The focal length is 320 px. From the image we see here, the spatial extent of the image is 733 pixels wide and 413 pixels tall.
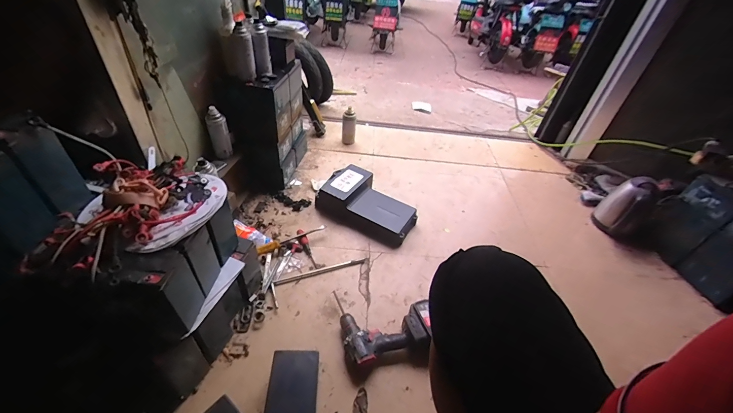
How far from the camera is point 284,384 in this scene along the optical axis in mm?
644

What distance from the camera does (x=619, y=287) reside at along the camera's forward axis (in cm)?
106.7

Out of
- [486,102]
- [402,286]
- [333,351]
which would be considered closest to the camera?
[333,351]

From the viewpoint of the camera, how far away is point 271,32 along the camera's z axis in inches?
42.67

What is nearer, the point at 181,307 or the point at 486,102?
the point at 181,307

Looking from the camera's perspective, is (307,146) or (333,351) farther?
(307,146)

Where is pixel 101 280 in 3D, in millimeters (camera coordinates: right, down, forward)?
(-426, 119, 515)

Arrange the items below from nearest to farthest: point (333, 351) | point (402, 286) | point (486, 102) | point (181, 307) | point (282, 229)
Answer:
point (181, 307)
point (333, 351)
point (402, 286)
point (282, 229)
point (486, 102)

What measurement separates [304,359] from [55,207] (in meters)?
0.550

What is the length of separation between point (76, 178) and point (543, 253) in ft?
4.314

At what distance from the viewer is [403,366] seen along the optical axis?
2.566 feet

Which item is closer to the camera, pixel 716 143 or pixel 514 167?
pixel 716 143

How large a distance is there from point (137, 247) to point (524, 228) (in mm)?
1200

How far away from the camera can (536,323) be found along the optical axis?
39.0 centimetres

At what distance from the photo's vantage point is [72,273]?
522mm

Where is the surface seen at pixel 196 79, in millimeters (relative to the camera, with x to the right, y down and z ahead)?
(-491, -368, 928)

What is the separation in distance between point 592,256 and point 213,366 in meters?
1.242

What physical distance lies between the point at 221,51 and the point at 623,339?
1.405 metres

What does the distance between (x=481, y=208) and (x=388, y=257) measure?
0.474 meters

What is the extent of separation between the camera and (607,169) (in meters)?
1.460

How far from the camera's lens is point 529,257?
1121mm

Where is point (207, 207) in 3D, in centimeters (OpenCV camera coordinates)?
(-31.8, 0.2, 63.9)

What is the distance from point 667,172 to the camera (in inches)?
50.59
